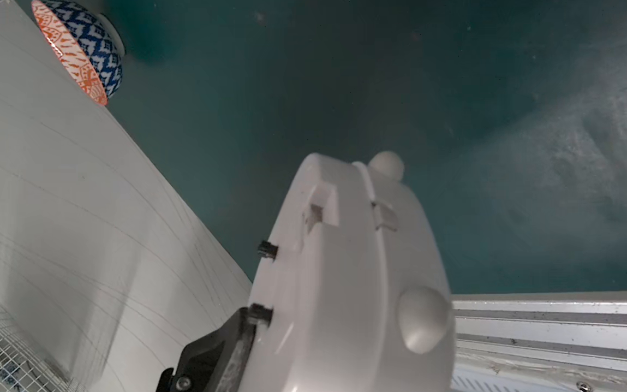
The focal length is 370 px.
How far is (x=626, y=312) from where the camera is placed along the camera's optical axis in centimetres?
21.6

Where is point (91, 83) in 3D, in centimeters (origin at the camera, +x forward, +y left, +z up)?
(44.4, 26.7, 12.4)

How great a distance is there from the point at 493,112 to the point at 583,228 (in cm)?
7.7

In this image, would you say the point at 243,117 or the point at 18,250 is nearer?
the point at 243,117

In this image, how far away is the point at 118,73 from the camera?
45.1 cm

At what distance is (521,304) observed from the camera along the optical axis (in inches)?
10.29

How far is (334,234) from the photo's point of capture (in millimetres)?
98

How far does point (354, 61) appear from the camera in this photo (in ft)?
0.813

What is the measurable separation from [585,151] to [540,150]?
1.9 cm

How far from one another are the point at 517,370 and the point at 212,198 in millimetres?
431

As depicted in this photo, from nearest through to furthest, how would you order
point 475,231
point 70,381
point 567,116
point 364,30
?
point 567,116 → point 364,30 → point 475,231 → point 70,381

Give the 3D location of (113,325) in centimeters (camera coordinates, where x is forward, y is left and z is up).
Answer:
(64.4, 37.4, -22.5)

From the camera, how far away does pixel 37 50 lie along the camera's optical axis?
2.161ft

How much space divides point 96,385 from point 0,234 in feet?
0.964

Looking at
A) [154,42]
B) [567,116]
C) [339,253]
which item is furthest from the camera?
[154,42]

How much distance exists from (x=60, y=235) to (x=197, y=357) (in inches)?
23.88

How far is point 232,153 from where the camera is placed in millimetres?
427

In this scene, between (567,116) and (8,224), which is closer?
(567,116)

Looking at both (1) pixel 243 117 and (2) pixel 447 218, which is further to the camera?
(1) pixel 243 117

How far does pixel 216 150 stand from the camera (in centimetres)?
44.9

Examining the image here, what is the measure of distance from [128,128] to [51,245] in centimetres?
23.6

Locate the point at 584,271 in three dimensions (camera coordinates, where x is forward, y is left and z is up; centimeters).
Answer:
(22.0, -15.7, -4.2)

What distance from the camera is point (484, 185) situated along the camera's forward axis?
23.4cm
